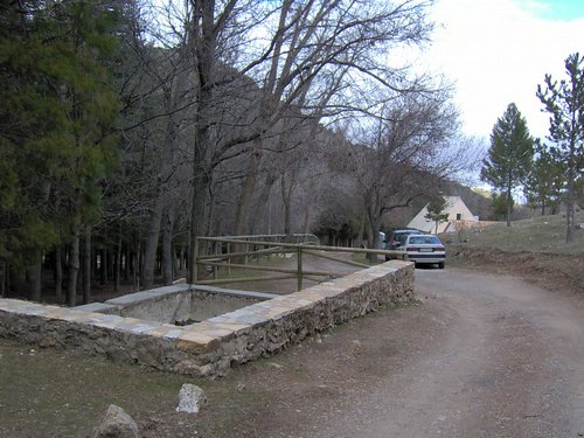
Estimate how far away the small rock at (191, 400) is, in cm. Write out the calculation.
Opposite edges: (178, 398), (206, 398)
True size ~ 23.1 cm
Apparent size = 206 - 178 = 28 px
Focal length ~ 550 px
Depth = focal length * true size / apparent size = 550 * 23.1 / 28 = 453.8 cm
